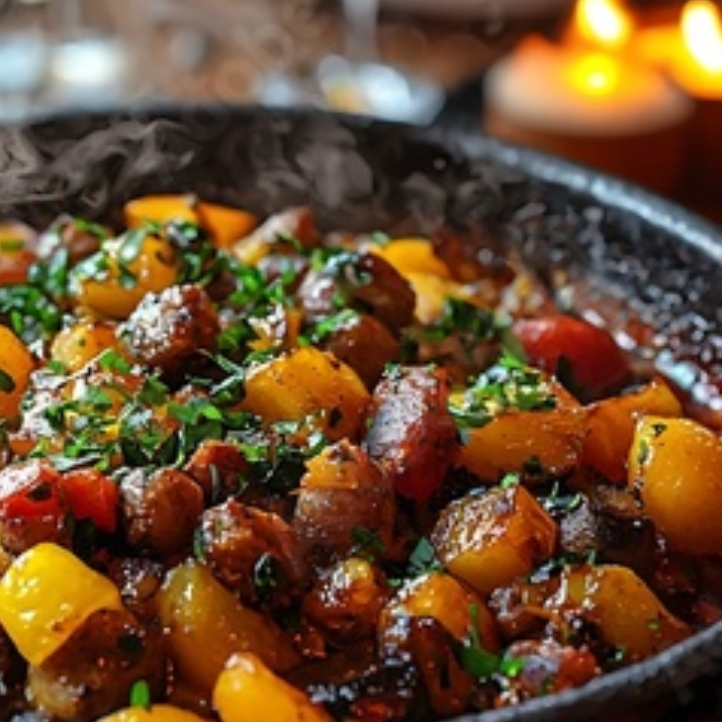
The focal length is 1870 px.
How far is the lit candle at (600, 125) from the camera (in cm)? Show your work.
Edges: (486, 76), (687, 142)
Physical size ≈ 7.1 cm
Apparent size = √((687 - 486)² + (142 - 76)²) = 212 px
Distance = focal length · physical size / apparent size = 1870 · 7.1 / 212 = 62.6 cm
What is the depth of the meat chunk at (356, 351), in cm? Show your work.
Edges: (326, 319), (385, 368)
Physical size ≈ 1.9 cm
Apparent size = √((385 - 326)² + (368 - 319)²) = 77 px
Distance = focal length · physical size / apparent size = 1870 · 1.9 / 77 = 46.1 cm
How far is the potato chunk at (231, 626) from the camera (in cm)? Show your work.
Edges: (167, 573), (286, 671)
Physical size ≈ 3.1 cm
Apparent size = √((286 - 167)² + (671 - 573)²) = 154 px
Distance = focal length · physical size / apparent size = 1870 · 3.1 / 154 = 37.6 cm
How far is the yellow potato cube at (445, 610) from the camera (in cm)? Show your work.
Edges: (388, 603), (498, 644)
Physical size ≈ 2.4 cm
Apparent size = √((498 - 388)² + (644 - 603)²) = 117 px
Distance = focal length · physical size / apparent size = 1870 · 2.4 / 117 = 38.4 cm
